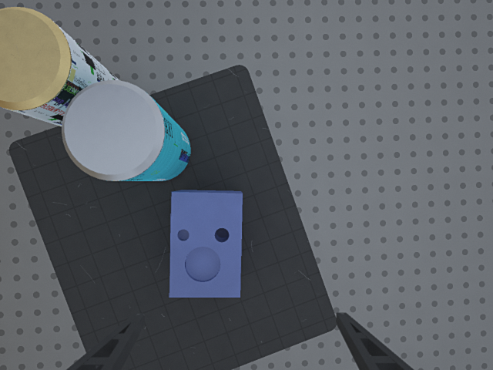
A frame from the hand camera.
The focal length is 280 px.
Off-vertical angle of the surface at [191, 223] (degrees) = 90
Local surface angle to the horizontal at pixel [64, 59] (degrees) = 44
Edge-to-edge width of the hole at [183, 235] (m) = 0.01
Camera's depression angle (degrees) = 87
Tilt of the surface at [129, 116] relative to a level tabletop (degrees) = 0
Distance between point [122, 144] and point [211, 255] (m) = 0.13
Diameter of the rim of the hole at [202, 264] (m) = 0.03
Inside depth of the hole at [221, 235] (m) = 0.02
